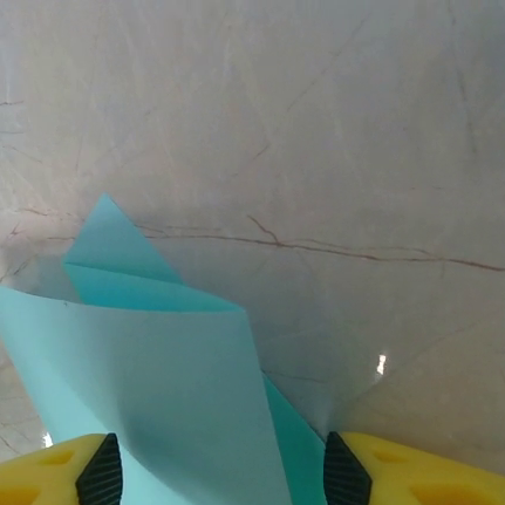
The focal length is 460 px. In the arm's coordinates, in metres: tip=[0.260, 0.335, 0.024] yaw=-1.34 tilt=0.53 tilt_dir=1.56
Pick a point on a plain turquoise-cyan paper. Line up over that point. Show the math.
Plain turquoise-cyan paper: pixel (148, 362)
Going straight down, the gripper lands at: (236, 438)
Error right in the picture ≈ -0.022 m
Error up in the picture ≈ 0.012 m
Picture right, in the arm's axes = (cos(yaw), sin(yaw)) = (cos(-1.34), sin(-1.34)) = (0.229, -0.973)
Picture up, in the arm's axes = (-sin(yaw), cos(yaw)) = (0.973, 0.229)
Move = error right · picture right + error up · picture up = -0.022 · (0.229, -0.973) + 0.012 · (0.973, 0.229) = (0.007, 0.024) m
Target = tip + move = (0.260, 0.335) + (0.007, 0.024) = (0.267, 0.359) m
Distance to move = √(0.007² + 0.024²) = 0.025 m
Lined up to begin with (within 0.02 m)? 0.025 ≥ 0.02, so no
